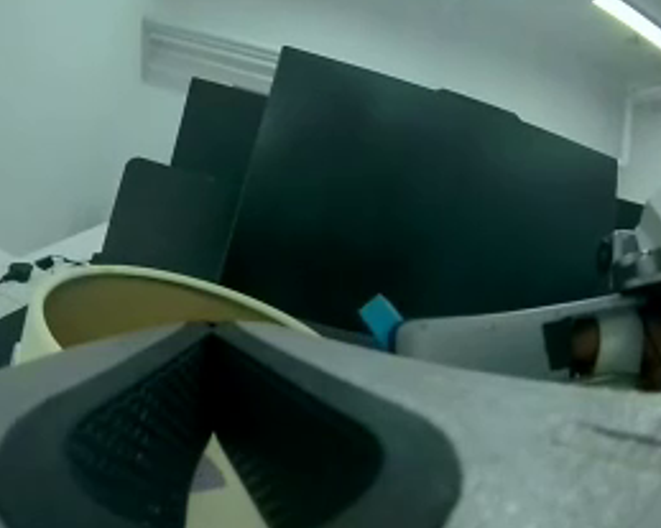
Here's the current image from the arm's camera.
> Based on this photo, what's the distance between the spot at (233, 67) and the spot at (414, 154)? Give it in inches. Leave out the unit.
119.9
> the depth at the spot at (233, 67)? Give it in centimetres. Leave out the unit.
293.7
